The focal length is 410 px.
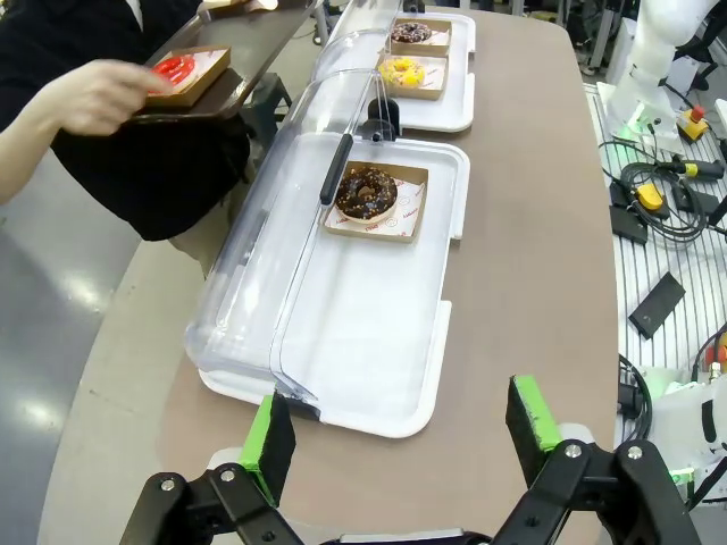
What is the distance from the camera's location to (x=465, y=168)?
617 mm

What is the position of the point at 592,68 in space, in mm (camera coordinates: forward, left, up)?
(1960, -1370, 1244)

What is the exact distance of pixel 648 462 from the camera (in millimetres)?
77

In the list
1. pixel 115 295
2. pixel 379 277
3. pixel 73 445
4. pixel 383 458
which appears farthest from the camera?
pixel 115 295

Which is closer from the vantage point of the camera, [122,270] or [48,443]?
[48,443]

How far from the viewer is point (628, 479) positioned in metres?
0.075

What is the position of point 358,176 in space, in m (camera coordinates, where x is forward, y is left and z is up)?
(0.620, 0.006, 0.155)

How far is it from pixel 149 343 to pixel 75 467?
0.662 metres

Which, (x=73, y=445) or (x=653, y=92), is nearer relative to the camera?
(x=653, y=92)

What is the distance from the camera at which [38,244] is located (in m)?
1.948

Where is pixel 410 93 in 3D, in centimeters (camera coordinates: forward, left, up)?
(71.7, -9.1, 34.5)

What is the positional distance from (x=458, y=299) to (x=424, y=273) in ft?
0.192

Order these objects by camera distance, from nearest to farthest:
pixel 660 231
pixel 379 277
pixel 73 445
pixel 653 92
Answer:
pixel 379 277 < pixel 660 231 < pixel 653 92 < pixel 73 445

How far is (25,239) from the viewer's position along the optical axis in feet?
6.529

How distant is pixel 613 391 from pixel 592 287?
153 mm

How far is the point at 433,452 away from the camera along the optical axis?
1.493 feet

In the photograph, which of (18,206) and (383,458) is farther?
(18,206)

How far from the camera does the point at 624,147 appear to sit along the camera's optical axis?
0.840m

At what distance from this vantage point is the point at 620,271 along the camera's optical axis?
0.692m

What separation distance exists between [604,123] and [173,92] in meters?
0.979

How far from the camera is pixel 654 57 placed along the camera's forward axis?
67.0cm

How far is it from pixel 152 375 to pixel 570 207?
155.6cm

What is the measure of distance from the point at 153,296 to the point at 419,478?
1567mm
